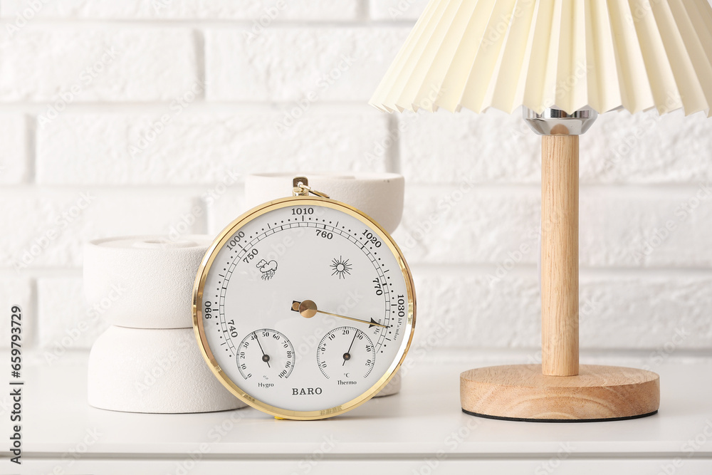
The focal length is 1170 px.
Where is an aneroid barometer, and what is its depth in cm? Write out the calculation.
Pixel: (304, 307)
Opposite edges: (295, 179), (315, 418)
Apparent span = √((315 − 295)² + (418 − 179)²) = 240 px
Actual span ≈ 14.4 cm
Depth = focal length × actual span ÷ apparent span = 1170 × 14.4 ÷ 240 = 70.2 cm
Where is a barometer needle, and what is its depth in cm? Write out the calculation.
Pixel: (312, 310)
Opposite edges: (292, 305), (387, 327)
Apparent span = √((387 − 292)² + (327 − 305)²) = 98 px
Actual span ≈ 5.8 cm
Depth = focal length × actual span ÷ apparent span = 1170 × 5.8 ÷ 98 = 69.2 cm
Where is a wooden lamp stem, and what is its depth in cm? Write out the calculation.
Pixel: (560, 254)
Opposite edges: (560, 374), (562, 134)
Apparent span = √((562 − 560)² + (374 − 134)²) = 240 px
Actual span ≈ 14.6 cm
Depth = focal length × actual span ÷ apparent span = 1170 × 14.6 ÷ 240 = 71.2 cm
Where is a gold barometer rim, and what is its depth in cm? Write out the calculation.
Pixel: (199, 303)
Opposite edges: (225, 228), (377, 392)
Apparent span = √((377 − 225)² + (392 − 228)²) = 224 px
Actual span ≈ 13.3 cm
Depth = focal length × actual span ÷ apparent span = 1170 × 13.3 ÷ 224 = 69.5 cm
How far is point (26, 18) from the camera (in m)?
0.89
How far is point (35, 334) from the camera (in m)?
0.90
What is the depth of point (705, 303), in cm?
88.4
